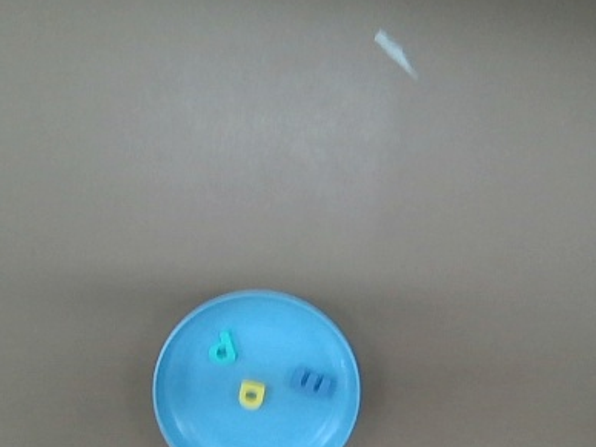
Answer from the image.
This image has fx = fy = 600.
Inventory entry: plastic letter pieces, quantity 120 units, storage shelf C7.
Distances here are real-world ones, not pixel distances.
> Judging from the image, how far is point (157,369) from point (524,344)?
36.0 centimeters
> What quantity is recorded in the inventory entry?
120 units
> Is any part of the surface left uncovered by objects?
Yes, much of the surface is uncovered.
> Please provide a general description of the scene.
A round blue plate lies on a plain surface and holds three small letter-like pieces in teal, yellow and blue. A pale, narrow, pointed mark or object is visible toward the top of the view. The remainder of the surface is largely bare.
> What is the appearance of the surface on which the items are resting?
The items are resting on a plain, smooth, greyish-brown surface.
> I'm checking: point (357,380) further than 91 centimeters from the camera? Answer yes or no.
no
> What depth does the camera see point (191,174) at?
56.8 centimeters
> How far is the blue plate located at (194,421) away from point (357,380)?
16.5 centimeters
